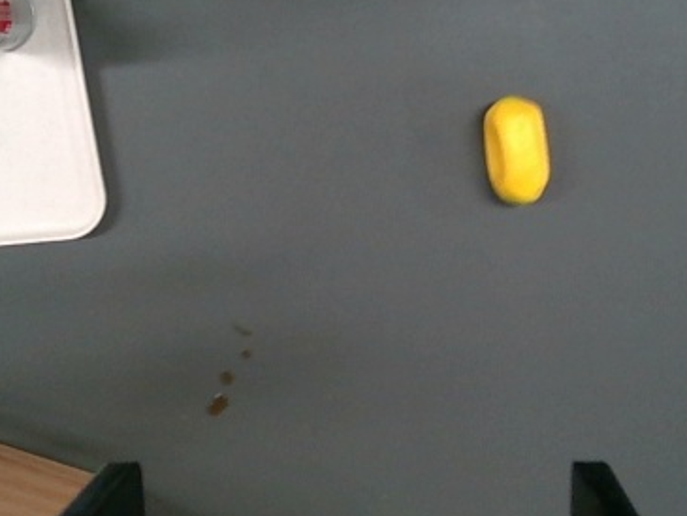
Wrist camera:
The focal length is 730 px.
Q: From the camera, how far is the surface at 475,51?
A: 54.9 cm
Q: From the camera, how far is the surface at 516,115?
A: 52.4 cm
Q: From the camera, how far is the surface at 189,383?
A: 63.3 cm
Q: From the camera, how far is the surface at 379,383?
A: 62.7 cm
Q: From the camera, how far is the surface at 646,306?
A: 60.0 cm
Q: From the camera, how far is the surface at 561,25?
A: 54.1 cm
